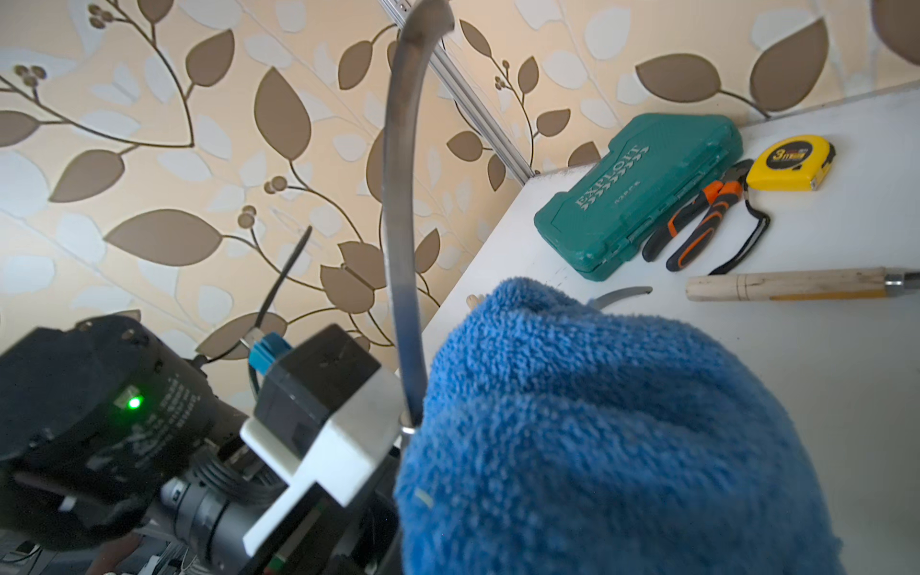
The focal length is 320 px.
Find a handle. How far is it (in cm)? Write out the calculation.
Pixel: (697, 240)
Edge pixels: (673, 271), (739, 184)
Apparent size = √((739 - 673)² + (271 - 184)²) = 109 px
Actual size ≈ 11.7 cm
Distance from the camera = focal length · actual size / apparent size = 320 · 11.7 / 109 = 34.3 cm
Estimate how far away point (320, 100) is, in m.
0.670
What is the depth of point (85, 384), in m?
0.139
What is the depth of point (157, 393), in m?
0.152
